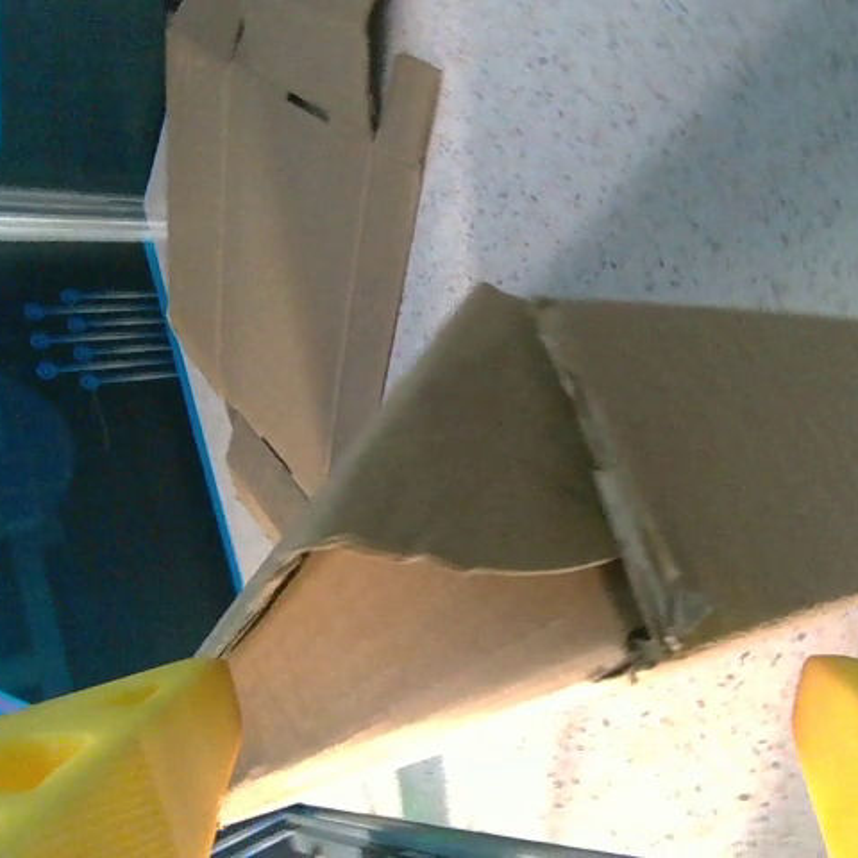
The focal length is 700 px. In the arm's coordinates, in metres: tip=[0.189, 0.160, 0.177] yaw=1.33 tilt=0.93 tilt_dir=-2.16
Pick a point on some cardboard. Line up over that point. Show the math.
Cardboard: pixel (778, 465)
Spot straight below the gripper: (522, 693)
Gap right in the picture ≈ 0.008 m
Gap up in the picture ≈ 0.026 m
Picture right, in the arm's axes = (cos(yaw), sin(yaw)) = (cos(1.33), sin(1.33)) = (0.238, 0.971)
Picture up, in the arm's axes = (-sin(yaw), cos(yaw)) = (-0.971, 0.238)
Move = gap right * picture right + gap up * picture up = 0.008 * (0.238, 0.971) + 0.026 * (-0.971, 0.238) = (-0.023, 0.014) m
Goal = tip + move = (0.189, 0.160) + (-0.023, 0.014) = (0.166, 0.174) m
Distance to move = sqrt((-0.023)^2 + 0.014^2) = 0.027 m
Lined up before the move (within 0.02 m)? 0.027 >= 0.02, so no
